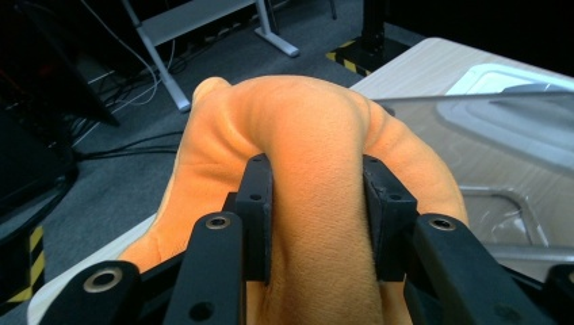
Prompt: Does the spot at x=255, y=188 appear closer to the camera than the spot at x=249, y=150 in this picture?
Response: Yes.

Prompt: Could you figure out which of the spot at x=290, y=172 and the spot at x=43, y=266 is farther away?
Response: The spot at x=43, y=266.

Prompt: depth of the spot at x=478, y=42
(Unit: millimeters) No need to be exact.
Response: 1211 mm.

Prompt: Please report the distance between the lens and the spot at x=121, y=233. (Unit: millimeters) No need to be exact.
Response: 1215 mm.

